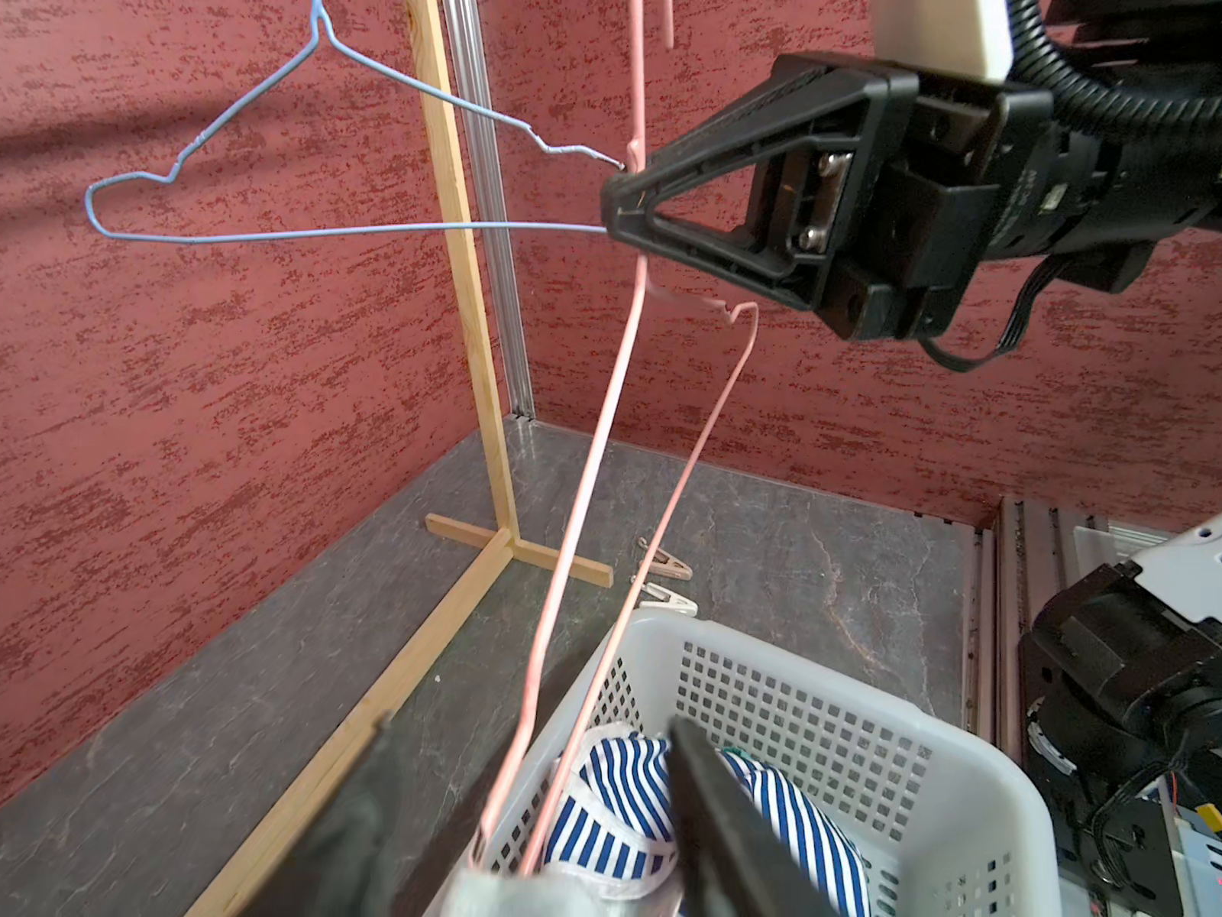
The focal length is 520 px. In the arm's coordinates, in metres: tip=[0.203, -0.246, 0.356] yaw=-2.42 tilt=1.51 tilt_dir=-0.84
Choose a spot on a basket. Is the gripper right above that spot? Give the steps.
Basket: pixel (935, 804)
Where the gripper would land: below the picture
Gap right in the picture ≈ 0.221 m
Gap up in the picture ≈ 0.120 m
Picture right, in the arm's axes = (cos(yaw), sin(yaw)) = (cos(-2.42), sin(-2.42)) = (-0.751, -0.661)
Picture up, in the arm's axes = (-sin(yaw), cos(yaw)) = (0.661, -0.751)
Move = gap right · picture right + gap up · picture up = 0.221 · (-0.751, -0.661) + 0.120 · (0.661, -0.751) = (-0.087, -0.236) m
New position = tip + move = (0.203, -0.246) + (-0.087, -0.236) = (0.116, -0.482) m
Distance to move = √((-0.087)² + (-0.236)²) = 0.252 m
Lined up (within 0.02 m)? 0.252 ≥ 0.02, so no
